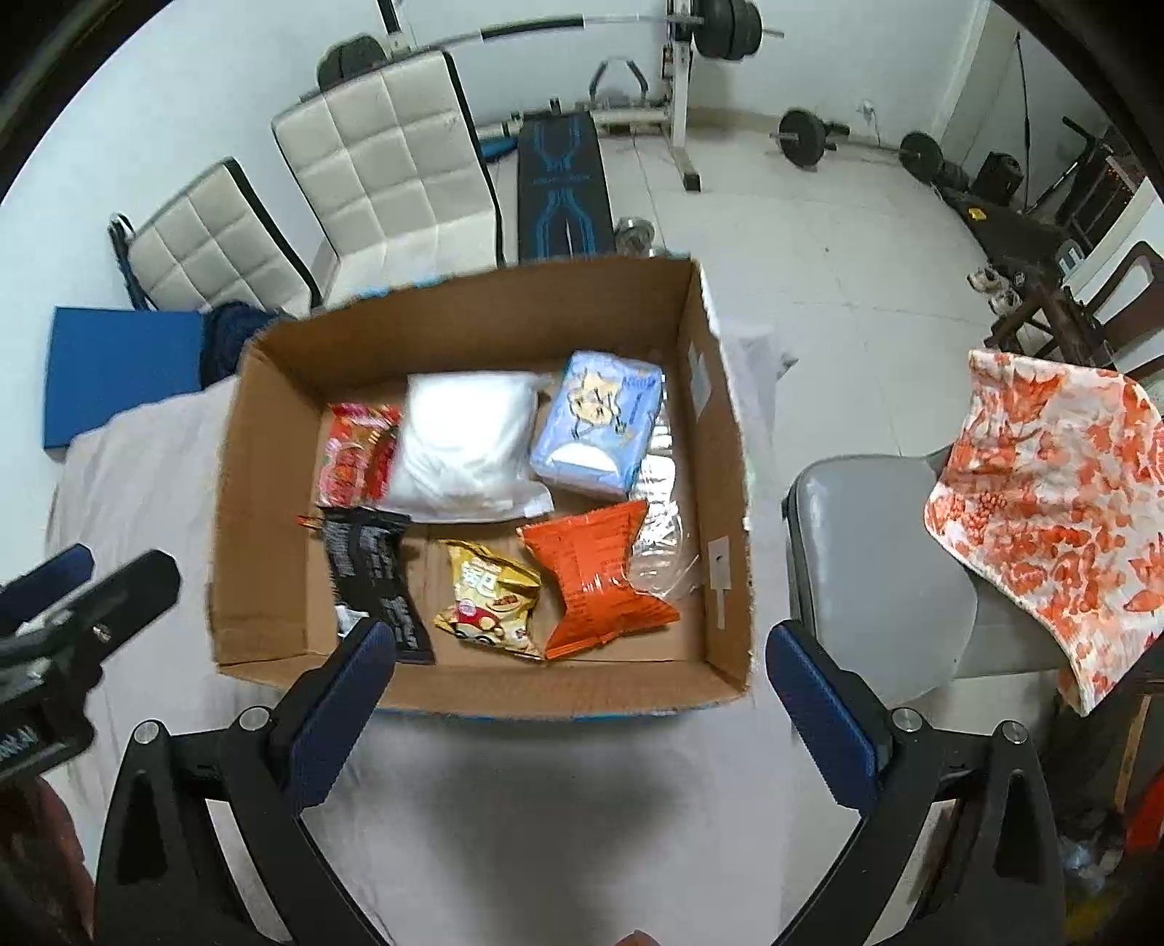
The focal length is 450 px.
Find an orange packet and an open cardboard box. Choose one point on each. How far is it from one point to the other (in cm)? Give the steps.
Orange packet: at (600, 575), depth ≈ 27.1 cm
Open cardboard box: at (720, 509), depth ≈ 26.0 cm
Offset in the image plane ≈ 8.2 cm
Depth offset = 27.1 - 26.0 = 1.1 cm
Straight-line distance = sqrt(offset in the image plane^2 + depth offset^2) = sqrt(8.2^2 + 1.1^2) = 8.3 cm
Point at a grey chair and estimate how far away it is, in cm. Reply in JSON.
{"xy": [873, 567], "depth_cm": 58.3}
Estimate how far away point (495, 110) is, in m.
1.401
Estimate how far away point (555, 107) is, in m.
1.375
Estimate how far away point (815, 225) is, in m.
1.314
